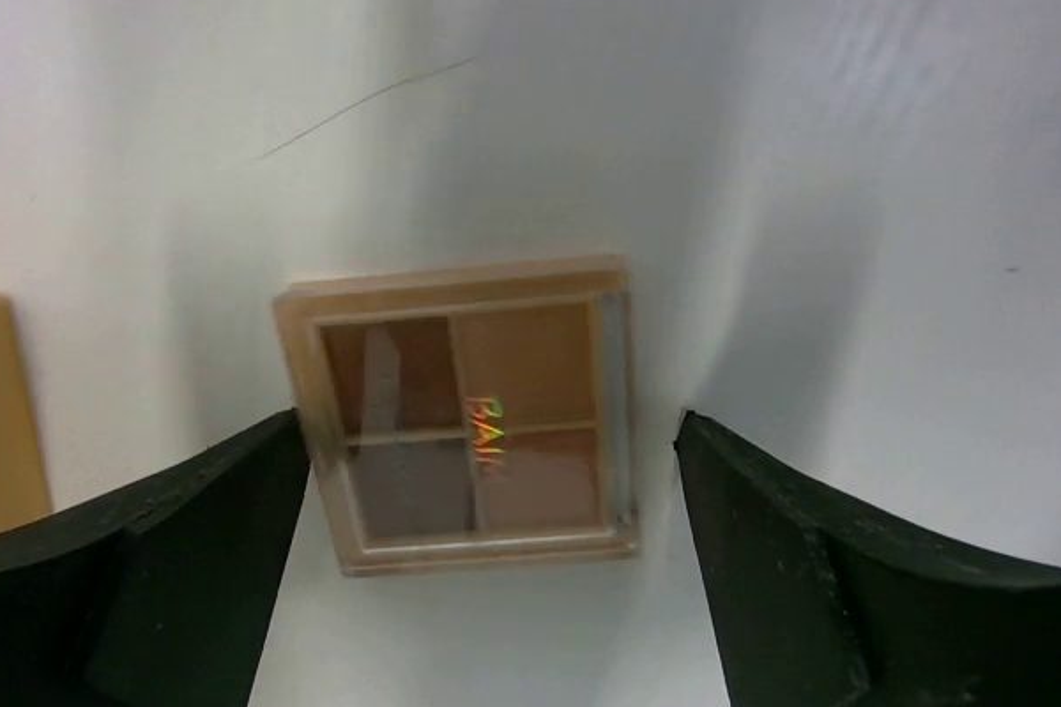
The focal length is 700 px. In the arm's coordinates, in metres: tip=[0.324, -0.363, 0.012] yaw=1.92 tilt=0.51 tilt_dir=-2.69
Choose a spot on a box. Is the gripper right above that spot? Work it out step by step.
Box: at (460, 393)
Spot straight below the gripper: (493, 426)
Gap right in the image ≈ -0.006 m
Gap up in the image ≈ 0.010 m
Image right, in the arm's axes = (cos(yaw), sin(yaw)) = (cos(1.92), sin(1.92)) = (-0.342, 0.940)
Image up, in the arm's axes = (-sin(yaw), cos(yaw)) = (-0.940, -0.342)
Move = gap right · image right + gap up · image up = -0.006 · (-0.342, 0.940) + 0.010 · (-0.940, -0.342) = (-0.007, -0.009) m
Goal = tip + move = (0.324, -0.363) + (-0.007, -0.009) = (0.317, -0.372) m
Distance to move = √((-0.007)² + (-0.009)²) = 0.011 m
Lined up (within 0.02 m)? 0.011 < 0.02, so yes
